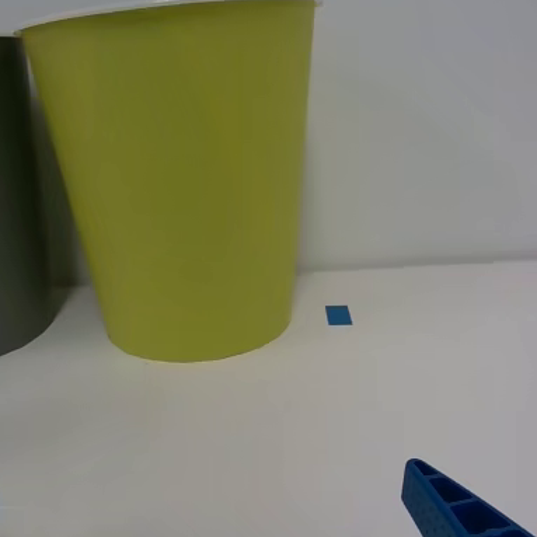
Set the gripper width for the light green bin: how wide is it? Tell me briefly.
Approximately 16.3 cm.
